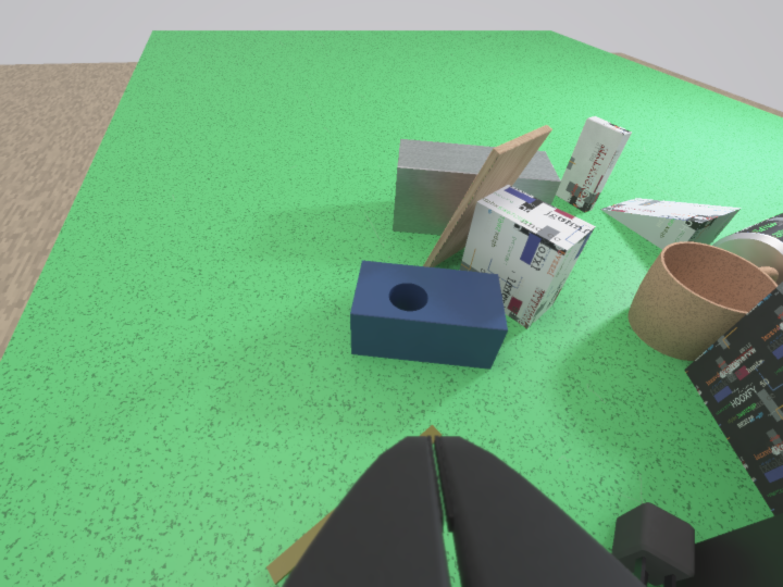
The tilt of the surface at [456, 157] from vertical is 90 degrees.
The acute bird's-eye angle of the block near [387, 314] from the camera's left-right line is 5 degrees.
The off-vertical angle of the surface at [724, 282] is 3 degrees.
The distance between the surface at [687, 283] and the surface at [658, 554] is 23 centimeters.
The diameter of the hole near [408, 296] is 3 centimeters.
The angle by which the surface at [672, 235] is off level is 90 degrees.
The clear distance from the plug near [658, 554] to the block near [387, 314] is 11 centimeters.
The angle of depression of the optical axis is 45 degrees.
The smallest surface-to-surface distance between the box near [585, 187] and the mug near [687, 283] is 13 centimeters.
